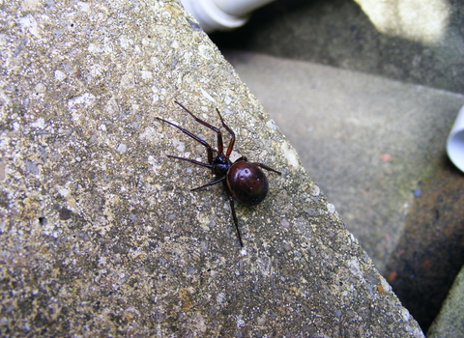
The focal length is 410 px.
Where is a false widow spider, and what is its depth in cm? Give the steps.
Location: (228, 171)
Edges: (176, 101), (257, 204)
Size in pixels = √((257 - 176)² + (204 - 101)²) = 131 px
Physical size ≈ 2.1 cm
Distance from the camera = focal length · physical size / size in pixels = 410 · 2.1 / 131 = 6.6 cm
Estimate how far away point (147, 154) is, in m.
0.066
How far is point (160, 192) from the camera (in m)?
0.065
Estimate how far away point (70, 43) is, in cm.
6.5
